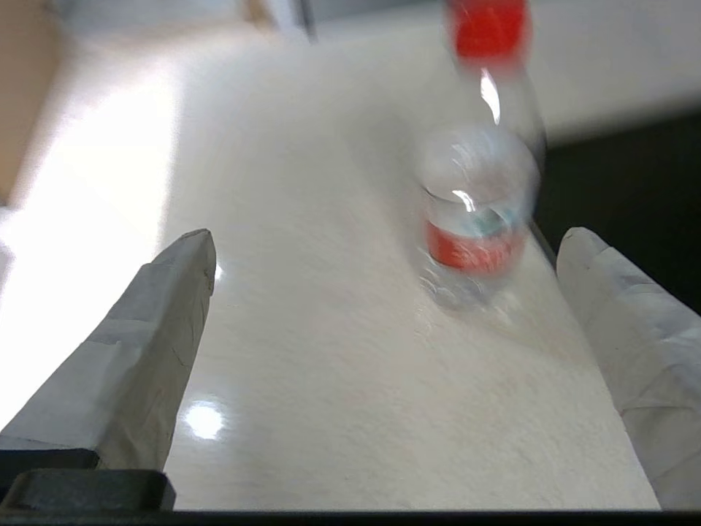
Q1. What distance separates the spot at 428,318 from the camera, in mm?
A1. Around 386 mm.

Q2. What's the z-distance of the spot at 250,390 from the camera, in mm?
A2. The depth is 367 mm.

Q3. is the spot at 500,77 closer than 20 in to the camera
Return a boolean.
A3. true

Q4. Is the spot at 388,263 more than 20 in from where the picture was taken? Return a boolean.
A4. false

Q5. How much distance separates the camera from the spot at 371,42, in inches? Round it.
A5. 26 in, roughly.

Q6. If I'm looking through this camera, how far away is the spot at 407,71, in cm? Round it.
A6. Looks like 61 cm.

